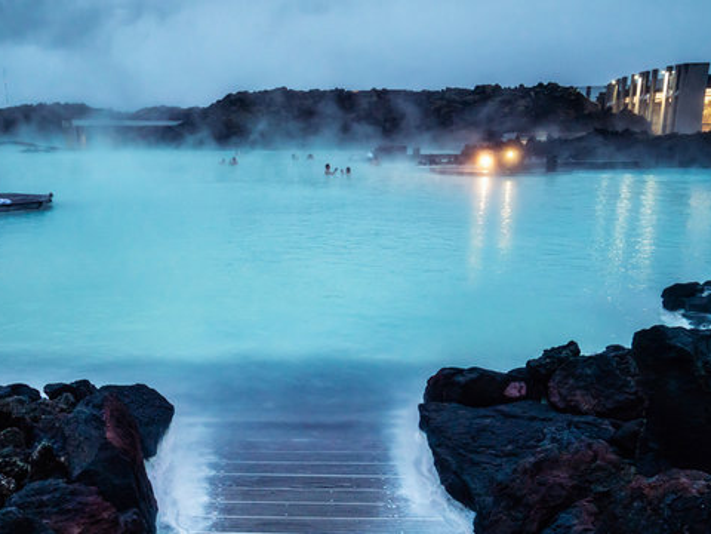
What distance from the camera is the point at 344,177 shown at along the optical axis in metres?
25.5

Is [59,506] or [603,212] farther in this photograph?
[603,212]

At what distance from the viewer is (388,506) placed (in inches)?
116

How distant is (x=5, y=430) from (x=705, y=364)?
3.10 metres

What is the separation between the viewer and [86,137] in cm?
5473

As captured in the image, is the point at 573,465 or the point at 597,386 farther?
the point at 597,386

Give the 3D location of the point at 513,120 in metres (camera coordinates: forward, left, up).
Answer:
(64.53, -15.35, 14.36)

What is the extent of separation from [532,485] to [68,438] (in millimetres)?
1873

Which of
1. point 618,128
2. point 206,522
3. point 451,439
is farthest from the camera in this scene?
point 618,128

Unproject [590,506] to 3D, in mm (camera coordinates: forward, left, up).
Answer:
(2325, -816, -839)

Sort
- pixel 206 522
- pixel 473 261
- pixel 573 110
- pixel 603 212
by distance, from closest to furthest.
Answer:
pixel 206 522
pixel 473 261
pixel 603 212
pixel 573 110

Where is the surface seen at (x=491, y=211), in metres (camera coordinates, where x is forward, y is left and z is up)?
(15.35, -3.14, 1.30)

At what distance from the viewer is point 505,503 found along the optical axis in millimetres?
2511

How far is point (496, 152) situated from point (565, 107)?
39764 millimetres

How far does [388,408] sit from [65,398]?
2082 millimetres

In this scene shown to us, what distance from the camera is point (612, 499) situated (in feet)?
7.61

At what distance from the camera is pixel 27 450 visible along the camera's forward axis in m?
2.80

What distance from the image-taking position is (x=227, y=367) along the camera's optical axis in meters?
5.26

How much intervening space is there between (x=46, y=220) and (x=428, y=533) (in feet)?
43.0

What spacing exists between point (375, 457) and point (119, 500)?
1.45m

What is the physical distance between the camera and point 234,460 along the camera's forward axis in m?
3.34

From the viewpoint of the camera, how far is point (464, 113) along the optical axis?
6933 centimetres

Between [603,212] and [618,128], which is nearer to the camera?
[603,212]
